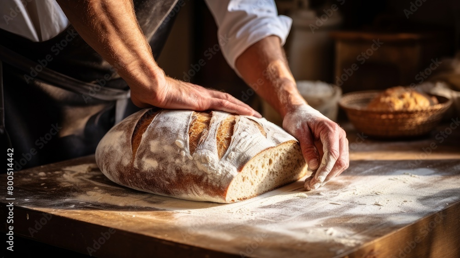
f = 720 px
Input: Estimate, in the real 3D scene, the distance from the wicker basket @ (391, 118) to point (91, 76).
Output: 0.64 meters
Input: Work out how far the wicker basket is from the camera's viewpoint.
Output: 1.56 meters
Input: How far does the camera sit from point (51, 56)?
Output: 1.33 meters
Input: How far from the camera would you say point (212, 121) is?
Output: 1.24 meters
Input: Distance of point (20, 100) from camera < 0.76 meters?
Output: Nope
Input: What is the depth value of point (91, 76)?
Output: 1.40 meters
